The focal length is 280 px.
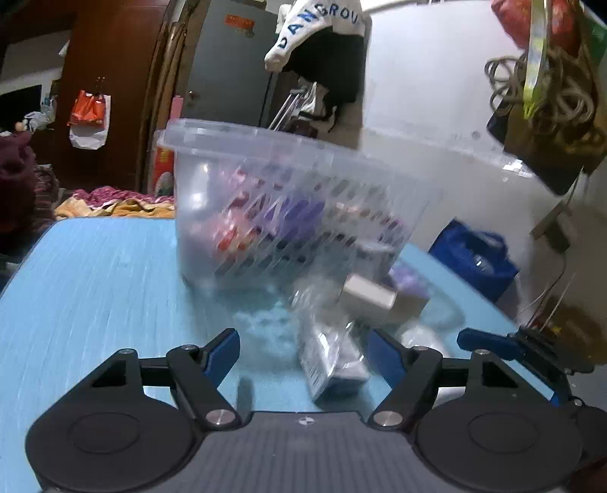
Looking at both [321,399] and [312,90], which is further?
[312,90]

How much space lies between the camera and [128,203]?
3.047 feet

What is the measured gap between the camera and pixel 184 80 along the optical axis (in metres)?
1.916

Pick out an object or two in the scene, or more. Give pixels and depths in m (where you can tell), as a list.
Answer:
- clear plastic basket (296, 197)
- blue table (95, 288): 0.190 m
- wrapped box (330, 364)
- blue bag (474, 258): 0.686 m

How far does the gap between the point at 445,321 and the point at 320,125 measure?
1.334 metres

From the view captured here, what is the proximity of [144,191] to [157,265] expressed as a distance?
2.320 metres

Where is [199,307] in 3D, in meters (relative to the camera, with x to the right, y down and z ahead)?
(-0.082, 0.030, 0.212)

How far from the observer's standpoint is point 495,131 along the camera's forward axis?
18.75 inches

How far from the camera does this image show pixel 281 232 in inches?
8.87

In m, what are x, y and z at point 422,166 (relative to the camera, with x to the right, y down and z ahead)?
(0.430, -0.370, 0.907)

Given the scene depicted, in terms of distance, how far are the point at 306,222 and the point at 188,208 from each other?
94 mm

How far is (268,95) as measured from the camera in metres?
2.314

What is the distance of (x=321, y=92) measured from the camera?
45.69 inches

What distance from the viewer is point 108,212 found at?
840mm

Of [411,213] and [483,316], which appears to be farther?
[483,316]

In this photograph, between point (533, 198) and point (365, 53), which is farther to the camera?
point (365, 53)

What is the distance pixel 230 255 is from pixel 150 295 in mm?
76

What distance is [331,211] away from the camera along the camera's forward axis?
23.1 cm
